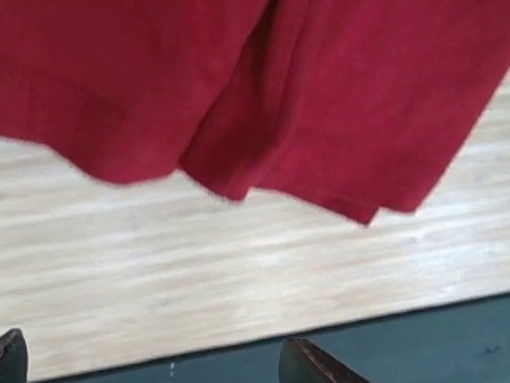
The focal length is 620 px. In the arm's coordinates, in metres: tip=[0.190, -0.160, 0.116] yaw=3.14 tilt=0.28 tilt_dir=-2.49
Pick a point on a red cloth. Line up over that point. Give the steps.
Red cloth: pixel (304, 41)
Going straight down, the gripper lands at: (97, 142)
Offset right in the image ≈ 0.073 m
Offset up in the image ≈ 0.033 m
Image right, in the arm's axes = (cos(yaw), sin(yaw)) = (cos(3.14), sin(3.14)) = (-1.000, 0.002)
Image up, in the arm's axes = (-sin(yaw), cos(yaw)) = (-0.002, -1.000)
Move = offset right × image right + offset up × image up = 0.073 × (-1.000, 0.002) + 0.033 × (-0.002, -1.000) = (-0.073, -0.033) m
Target = tip + move = (0.190, -0.160) + (-0.073, -0.033) = (0.117, -0.193) m
Distance to move = √((-0.073)² + (-0.033)²) = 0.080 m
Lined up to begin with (within 0.02 m)? 0.080 ≥ 0.02, so no
